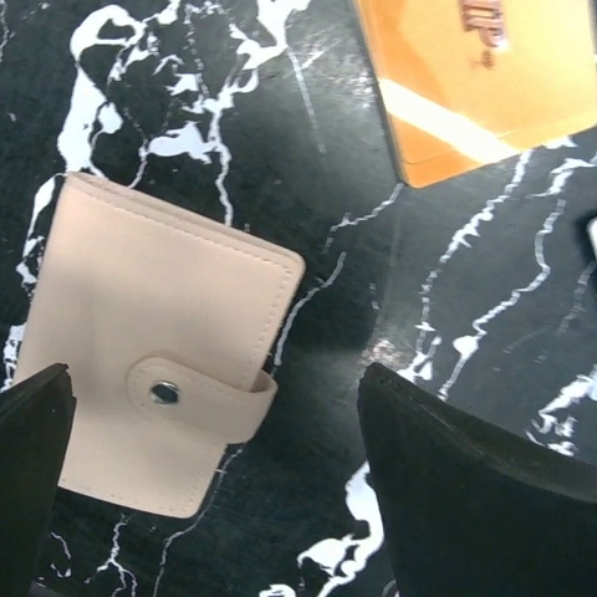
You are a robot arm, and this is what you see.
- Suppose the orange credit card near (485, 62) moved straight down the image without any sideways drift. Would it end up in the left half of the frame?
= no
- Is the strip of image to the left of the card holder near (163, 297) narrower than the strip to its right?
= yes
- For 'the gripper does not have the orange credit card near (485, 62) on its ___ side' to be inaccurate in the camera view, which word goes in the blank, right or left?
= right
